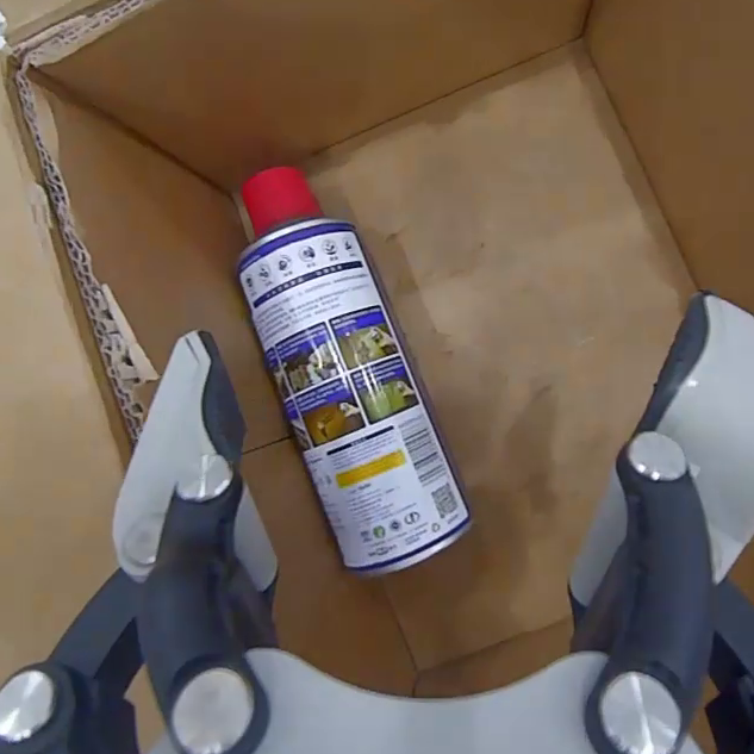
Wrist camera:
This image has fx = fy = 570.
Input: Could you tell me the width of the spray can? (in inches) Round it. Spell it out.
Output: Two inches.
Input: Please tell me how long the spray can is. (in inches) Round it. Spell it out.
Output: Eight inches.
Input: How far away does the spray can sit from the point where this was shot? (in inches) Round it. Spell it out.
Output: Ten inches.
